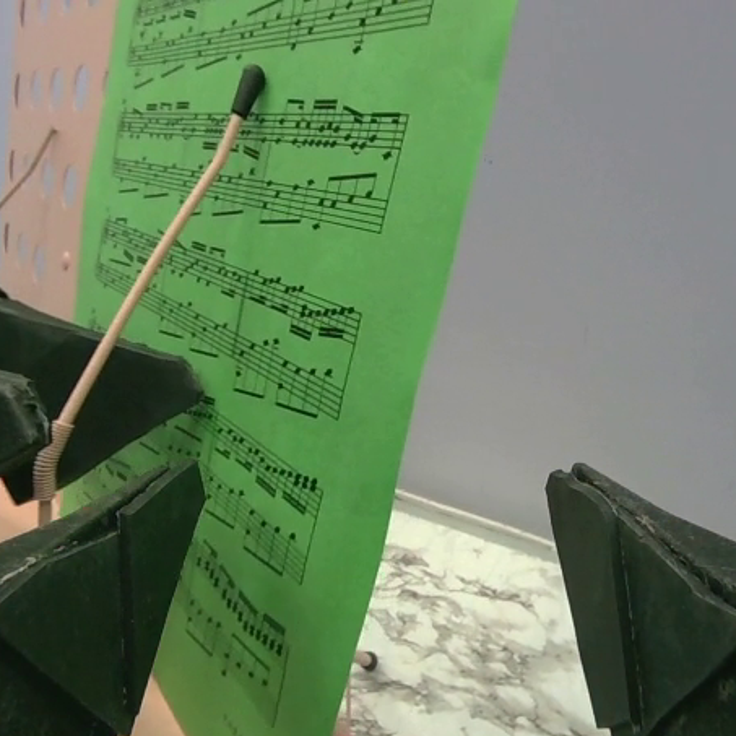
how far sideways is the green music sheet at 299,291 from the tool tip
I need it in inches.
0.7 in to the left.
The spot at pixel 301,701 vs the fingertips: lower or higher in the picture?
Lower.
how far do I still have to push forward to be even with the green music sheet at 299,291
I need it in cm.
3.1 cm.
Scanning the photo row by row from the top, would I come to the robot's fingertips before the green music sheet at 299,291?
No.
